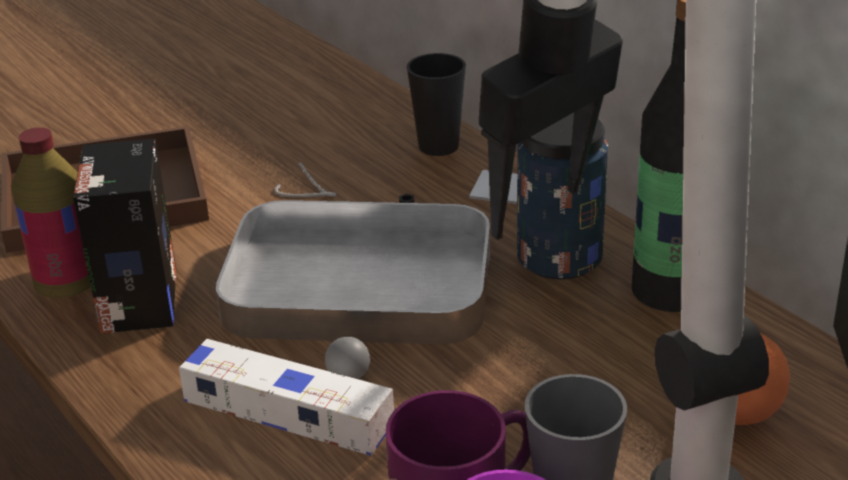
**distance camera the bottle at (49,217)
No need to be exact. Answer in a sentence.**
I'd estimate 1278 millimeters.

**Relative to the camera, is the cup at (437,101) farther off than the mug at (450,437)? Return a boolean.**
True

**Along the viewing direction, how far away is the ball at (347,357)? No need to be exact. Tell me briefly.**
Somewhere near 1178 millimeters.

**Depth estimate for the surface at (717,439), please. No need to be exact. Tell me briefly.**
Roughly 981 millimeters from the viewpoint.

**Camera-to-surface at (746,303) range? No need to be exact. Tell me briefly.**
Estimated at 1282 millimeters.

